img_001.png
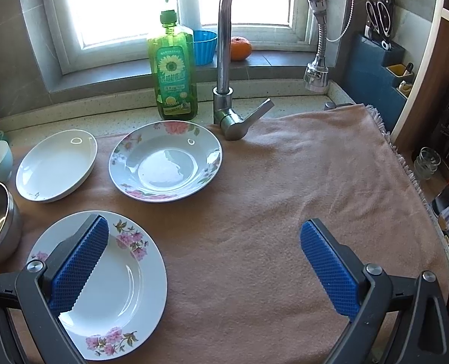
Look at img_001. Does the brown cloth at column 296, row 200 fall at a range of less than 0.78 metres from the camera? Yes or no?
Yes

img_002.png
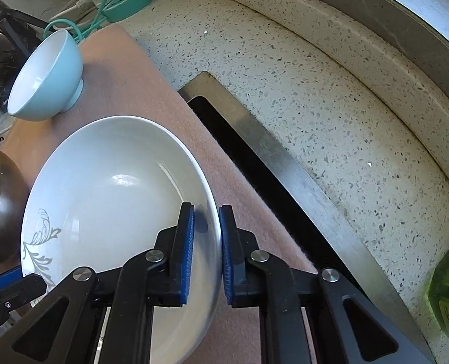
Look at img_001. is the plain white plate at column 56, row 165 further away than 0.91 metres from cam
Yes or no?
No

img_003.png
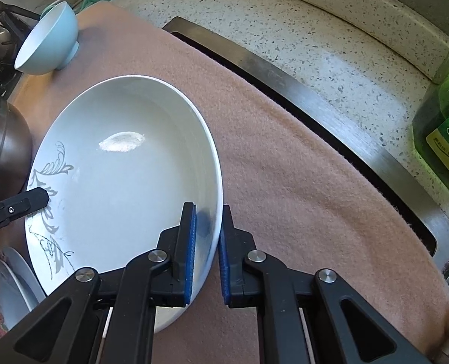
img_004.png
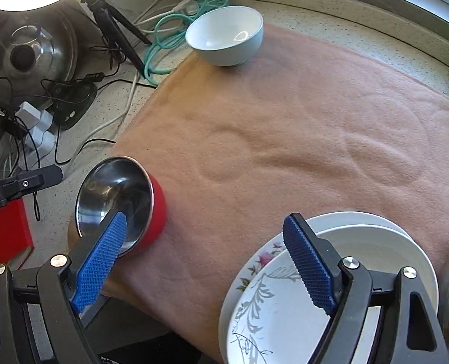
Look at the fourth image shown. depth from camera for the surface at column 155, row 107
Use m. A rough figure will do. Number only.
0.32

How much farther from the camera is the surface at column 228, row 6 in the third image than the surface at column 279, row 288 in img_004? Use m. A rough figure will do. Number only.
0.03

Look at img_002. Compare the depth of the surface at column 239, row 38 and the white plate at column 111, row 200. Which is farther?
surface at column 239, row 38

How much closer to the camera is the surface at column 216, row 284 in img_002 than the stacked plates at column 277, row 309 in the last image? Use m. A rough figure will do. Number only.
0.08

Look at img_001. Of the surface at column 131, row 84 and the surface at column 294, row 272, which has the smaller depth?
surface at column 294, row 272

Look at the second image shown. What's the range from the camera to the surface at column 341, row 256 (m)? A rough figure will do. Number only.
0.14

